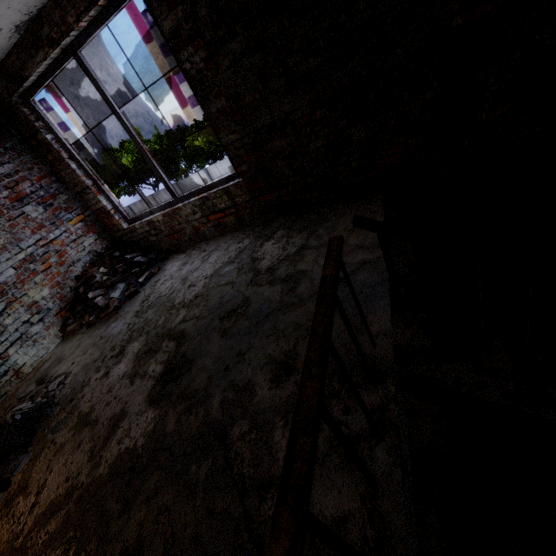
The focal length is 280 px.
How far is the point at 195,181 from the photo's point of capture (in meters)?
20.8

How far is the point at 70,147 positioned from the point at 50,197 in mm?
857

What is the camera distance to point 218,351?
94.1 inches

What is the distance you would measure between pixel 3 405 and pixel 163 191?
21.4 metres

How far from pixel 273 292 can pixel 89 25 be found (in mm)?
3725

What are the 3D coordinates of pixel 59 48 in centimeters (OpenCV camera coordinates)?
(-262, -276, 334)

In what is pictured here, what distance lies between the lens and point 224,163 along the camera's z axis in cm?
1958

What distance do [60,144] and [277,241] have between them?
3.82 m

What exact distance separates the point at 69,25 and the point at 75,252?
300cm

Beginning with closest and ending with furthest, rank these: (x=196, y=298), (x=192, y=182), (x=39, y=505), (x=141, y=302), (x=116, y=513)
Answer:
(x=116, y=513)
(x=39, y=505)
(x=196, y=298)
(x=141, y=302)
(x=192, y=182)

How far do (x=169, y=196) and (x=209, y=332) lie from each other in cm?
2242

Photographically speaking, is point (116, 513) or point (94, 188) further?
point (94, 188)

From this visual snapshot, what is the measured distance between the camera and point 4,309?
3709 mm

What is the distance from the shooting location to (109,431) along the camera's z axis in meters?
2.23

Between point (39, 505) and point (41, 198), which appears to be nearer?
point (39, 505)

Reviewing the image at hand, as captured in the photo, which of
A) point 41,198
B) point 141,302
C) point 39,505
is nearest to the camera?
point 39,505

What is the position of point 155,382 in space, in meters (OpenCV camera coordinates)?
(-1.08, 0.92, 2.45)

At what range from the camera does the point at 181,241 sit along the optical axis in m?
4.89

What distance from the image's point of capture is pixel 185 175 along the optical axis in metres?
25.8

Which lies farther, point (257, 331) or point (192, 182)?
point (192, 182)

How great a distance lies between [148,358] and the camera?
2.79 m

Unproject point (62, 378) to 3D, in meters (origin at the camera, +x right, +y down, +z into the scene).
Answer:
(-2.52, 1.17, 3.25)

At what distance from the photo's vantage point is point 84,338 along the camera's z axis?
3869mm
